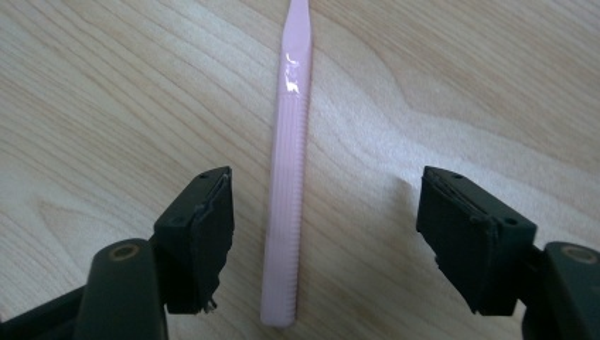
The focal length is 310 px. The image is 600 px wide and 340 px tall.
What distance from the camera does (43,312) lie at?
0.186ft

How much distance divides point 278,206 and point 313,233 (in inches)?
0.68

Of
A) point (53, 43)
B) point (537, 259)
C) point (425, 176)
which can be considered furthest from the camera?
point (53, 43)

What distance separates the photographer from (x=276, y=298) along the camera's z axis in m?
0.112

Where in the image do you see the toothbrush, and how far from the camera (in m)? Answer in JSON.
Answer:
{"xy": [286, 184], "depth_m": 0.121}

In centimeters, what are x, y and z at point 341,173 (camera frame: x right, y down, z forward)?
(1.7, 0.2, 12.1)

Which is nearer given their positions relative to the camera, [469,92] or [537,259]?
[537,259]

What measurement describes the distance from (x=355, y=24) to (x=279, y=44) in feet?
0.107

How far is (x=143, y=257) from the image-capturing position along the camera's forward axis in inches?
2.49

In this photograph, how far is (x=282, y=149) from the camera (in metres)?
0.118

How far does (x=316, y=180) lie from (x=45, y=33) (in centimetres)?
14.1

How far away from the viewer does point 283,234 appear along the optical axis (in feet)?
0.388

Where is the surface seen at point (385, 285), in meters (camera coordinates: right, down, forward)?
(0.032, 0.044, 0.115)

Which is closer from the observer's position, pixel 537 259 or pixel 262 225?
pixel 537 259

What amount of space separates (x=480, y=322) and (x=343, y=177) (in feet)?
0.237

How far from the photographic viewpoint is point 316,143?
0.123 metres

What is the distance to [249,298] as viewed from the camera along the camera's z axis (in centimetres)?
11.9

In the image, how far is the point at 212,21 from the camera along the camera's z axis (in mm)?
133
